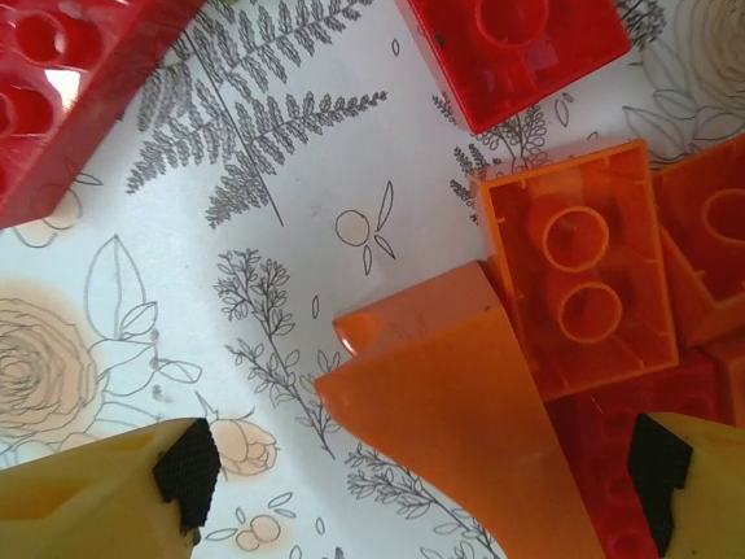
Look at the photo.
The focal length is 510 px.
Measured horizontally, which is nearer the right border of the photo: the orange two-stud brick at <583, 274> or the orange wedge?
the orange two-stud brick
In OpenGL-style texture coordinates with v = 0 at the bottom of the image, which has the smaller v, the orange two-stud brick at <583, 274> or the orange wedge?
the orange wedge
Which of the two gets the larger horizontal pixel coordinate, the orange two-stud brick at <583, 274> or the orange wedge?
the orange two-stud brick
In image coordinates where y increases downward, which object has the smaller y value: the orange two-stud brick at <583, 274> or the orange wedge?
the orange two-stud brick
